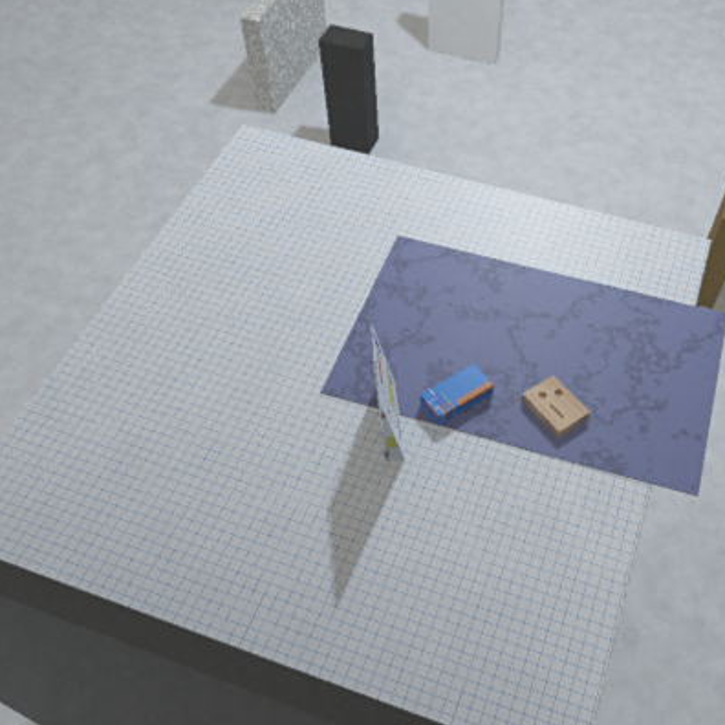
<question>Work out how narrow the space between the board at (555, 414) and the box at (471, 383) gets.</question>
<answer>0.040 metres</answer>
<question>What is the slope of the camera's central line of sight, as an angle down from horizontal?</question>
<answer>52 deg</answer>
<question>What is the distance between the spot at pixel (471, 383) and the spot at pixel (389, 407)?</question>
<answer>0.143 metres</answer>
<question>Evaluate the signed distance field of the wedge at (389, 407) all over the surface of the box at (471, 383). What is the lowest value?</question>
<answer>0.030 metres</answer>
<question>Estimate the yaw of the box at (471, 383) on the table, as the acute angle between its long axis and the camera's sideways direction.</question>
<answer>32 deg</answer>
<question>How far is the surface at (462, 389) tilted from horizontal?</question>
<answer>1 deg</answer>
